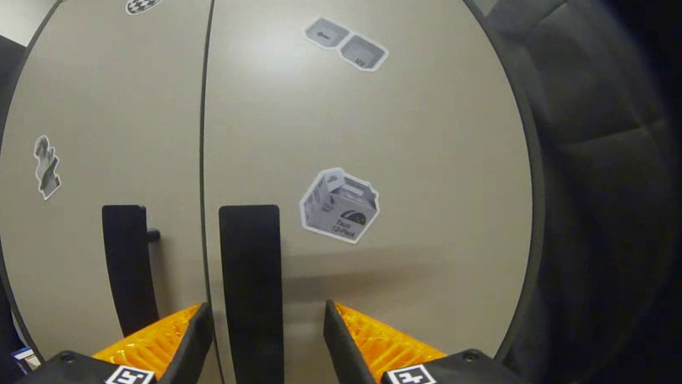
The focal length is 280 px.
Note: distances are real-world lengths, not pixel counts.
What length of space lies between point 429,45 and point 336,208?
0.170 m

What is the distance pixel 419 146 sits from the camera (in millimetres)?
177

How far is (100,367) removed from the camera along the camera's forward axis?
44mm

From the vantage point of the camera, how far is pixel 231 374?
0.141 m

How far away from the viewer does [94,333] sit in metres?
0.122

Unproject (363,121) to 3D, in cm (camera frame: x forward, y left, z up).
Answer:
(17.1, -1.6, 5.1)

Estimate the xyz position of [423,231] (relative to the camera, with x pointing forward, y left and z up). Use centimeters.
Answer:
(17.4, -5.6, -2.9)

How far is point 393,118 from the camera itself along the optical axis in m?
0.175

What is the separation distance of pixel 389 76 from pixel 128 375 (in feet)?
0.759

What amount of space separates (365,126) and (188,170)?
0.118m

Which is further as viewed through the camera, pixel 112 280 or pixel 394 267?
pixel 394 267

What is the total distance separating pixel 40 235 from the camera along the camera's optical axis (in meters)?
0.116

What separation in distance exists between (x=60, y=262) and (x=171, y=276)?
0.114 metres

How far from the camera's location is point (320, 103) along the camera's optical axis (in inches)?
6.53

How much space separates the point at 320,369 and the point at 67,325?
0.226 meters

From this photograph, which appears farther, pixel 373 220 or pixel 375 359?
pixel 373 220

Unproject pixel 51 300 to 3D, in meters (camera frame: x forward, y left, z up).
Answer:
(0.113, 0.243, -0.116)

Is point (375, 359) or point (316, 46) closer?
point (375, 359)

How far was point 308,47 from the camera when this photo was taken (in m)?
0.167

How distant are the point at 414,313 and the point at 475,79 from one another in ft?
0.691

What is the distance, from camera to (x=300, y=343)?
0.155 metres
